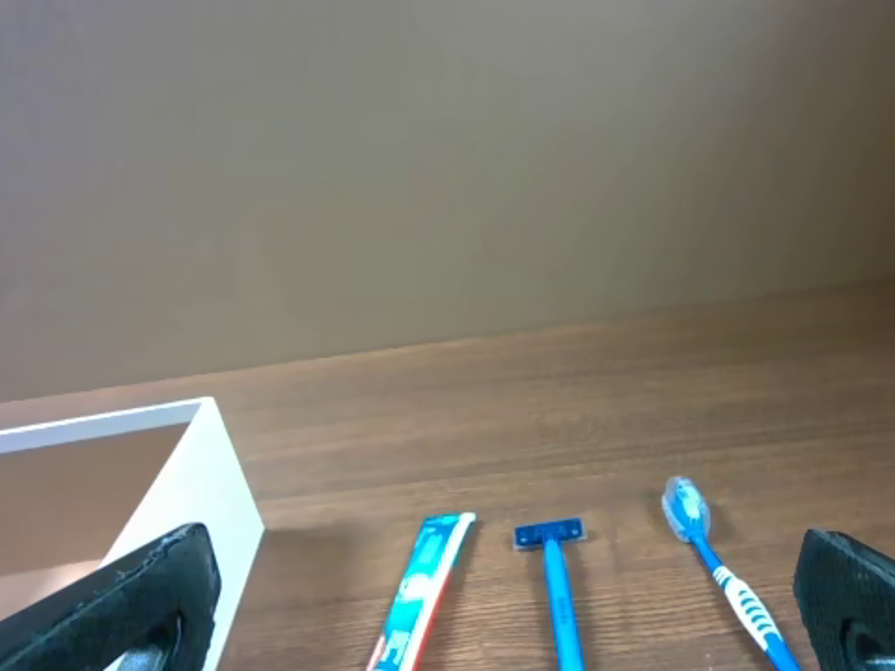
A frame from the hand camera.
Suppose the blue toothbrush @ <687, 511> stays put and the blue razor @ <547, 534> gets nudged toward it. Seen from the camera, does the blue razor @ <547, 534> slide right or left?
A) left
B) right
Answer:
B) right
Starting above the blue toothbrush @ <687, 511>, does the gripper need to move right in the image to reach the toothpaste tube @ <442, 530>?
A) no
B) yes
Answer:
A) no
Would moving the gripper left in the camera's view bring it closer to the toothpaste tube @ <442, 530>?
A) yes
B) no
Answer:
A) yes
